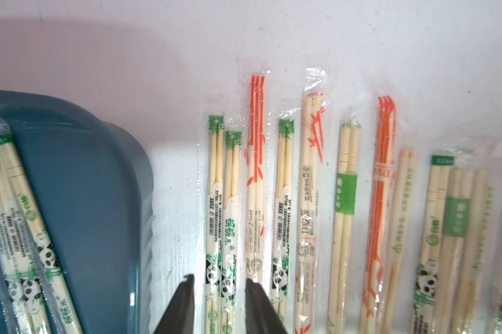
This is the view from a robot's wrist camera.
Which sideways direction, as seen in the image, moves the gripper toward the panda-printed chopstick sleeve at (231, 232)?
right
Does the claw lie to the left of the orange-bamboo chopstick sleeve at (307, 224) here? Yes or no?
Yes
